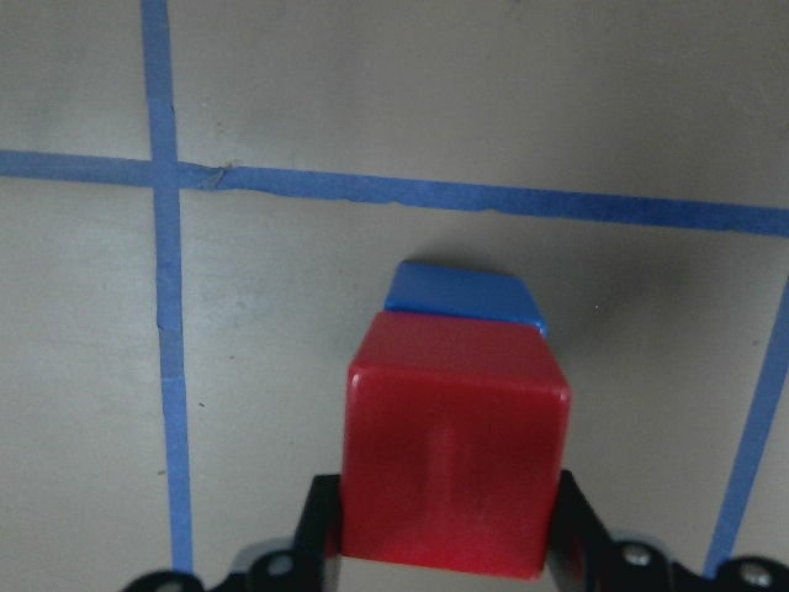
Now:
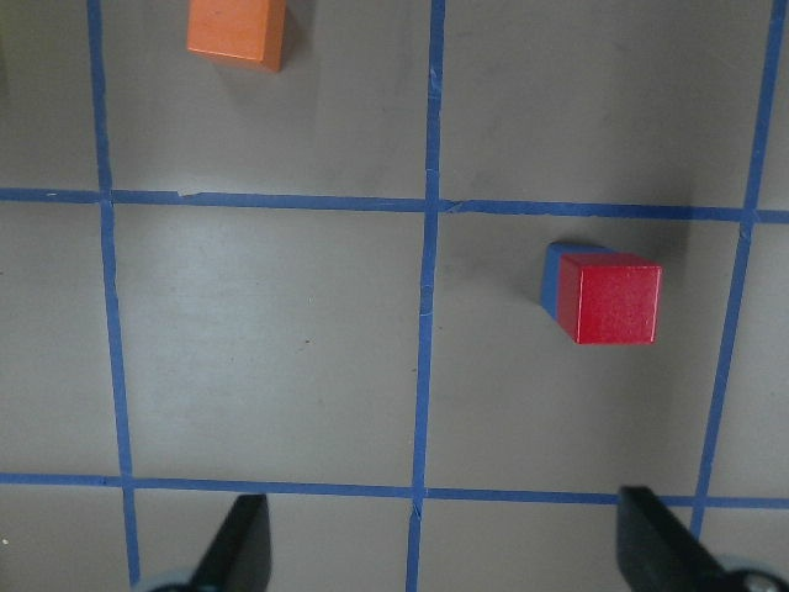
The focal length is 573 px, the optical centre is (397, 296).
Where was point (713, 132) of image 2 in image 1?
[755, 40]
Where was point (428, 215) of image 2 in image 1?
[160, 193]
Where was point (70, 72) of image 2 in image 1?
out of view
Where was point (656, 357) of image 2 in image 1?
[605, 483]
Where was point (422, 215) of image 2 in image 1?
[148, 192]
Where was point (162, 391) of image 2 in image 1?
out of view
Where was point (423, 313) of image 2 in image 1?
[167, 377]
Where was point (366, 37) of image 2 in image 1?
out of view
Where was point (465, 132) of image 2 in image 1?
[220, 22]
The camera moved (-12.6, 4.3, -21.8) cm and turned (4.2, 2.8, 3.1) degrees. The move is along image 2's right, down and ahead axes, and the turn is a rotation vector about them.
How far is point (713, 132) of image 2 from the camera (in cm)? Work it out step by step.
In image 1: (755, 40)
Lens distortion: small
Without the rotation = (755, 40) rotated by (-4.2, -2.8, -3.1) degrees = (695, 78)
Disparity in y = 78 - 132 = -54 px
Pixels from centre = 78 - 296 = -218 px
Depth = (focal length · move down - pixels from centre · move ahead) / disparity = (573 · 4.3 - (-218) · (-21.8)) / (-54) = (2463.9 - 4752.4) / (-54) = -2288.5 / (-54) = 42.4 cm
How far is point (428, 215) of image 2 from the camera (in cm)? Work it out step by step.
In image 1: (160, 193)
Lens distortion: small
Without the rotation = (160, 193) rotated by (-4.2, -2.8, -3.1) degrees = (125, 248)
Disparity in x = 125 - 428 = -303 px
Pixels from centre = 125 - 397 = -272 px
Depth = (focal length · move right - pixels from centre · move ahead) / disparity = (573 · (-12.6) - (-272) · (-21.8)) / (-303) = (-7219.8 - 5929.6) / (-303) = -13149.4 / (-303) = 43.4 cm
